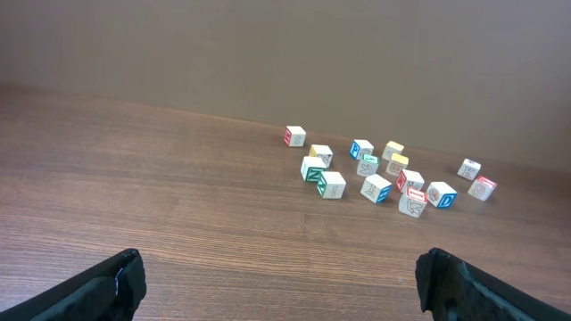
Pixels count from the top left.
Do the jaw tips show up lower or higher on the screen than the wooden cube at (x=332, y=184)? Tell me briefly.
In the shot, the jaw tips appear lower than the wooden cube at (x=332, y=184).
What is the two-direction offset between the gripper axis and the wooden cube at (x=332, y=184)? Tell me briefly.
Go 2.6 in right and 5.6 in down.
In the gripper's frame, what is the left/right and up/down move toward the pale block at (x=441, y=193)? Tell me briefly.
It's 9.6 in right and 6.8 in down.
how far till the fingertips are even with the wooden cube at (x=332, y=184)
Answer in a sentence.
The forward offset of the wooden cube at (x=332, y=184) from the gripper's fingertips along the gripper's axis is 11.4 in.
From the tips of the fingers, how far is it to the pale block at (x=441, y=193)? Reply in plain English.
Distance from the fingertips to the pale block at (x=441, y=193): 17.2 in.
